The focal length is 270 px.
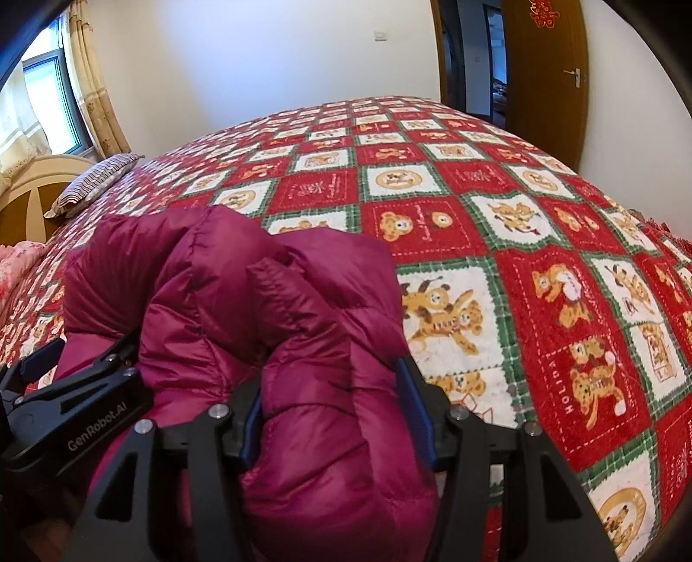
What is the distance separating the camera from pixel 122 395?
0.080 meters

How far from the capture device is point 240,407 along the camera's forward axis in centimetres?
7.5

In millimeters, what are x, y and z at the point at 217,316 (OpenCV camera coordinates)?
(-51, 9, 105)

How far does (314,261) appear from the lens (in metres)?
0.121

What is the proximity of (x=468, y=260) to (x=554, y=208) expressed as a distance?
15.6 centimetres

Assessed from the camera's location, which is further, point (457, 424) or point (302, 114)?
point (302, 114)

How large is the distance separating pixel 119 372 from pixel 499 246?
0.796ft

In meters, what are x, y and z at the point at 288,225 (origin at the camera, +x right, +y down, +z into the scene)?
(-0.045, -0.064, 0.237)

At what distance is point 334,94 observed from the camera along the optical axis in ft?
5.136

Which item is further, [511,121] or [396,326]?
[511,121]

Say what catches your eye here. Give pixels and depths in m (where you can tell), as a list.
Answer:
- brown door (546,74)
- jacket (260,303): 0.100 m

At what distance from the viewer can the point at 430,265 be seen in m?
0.168

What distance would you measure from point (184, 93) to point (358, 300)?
2330 mm

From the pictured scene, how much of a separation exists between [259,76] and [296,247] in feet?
6.889

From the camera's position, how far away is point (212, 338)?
4.14 inches

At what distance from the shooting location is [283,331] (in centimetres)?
9.6

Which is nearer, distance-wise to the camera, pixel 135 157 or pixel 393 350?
pixel 393 350

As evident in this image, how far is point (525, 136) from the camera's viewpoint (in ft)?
5.229
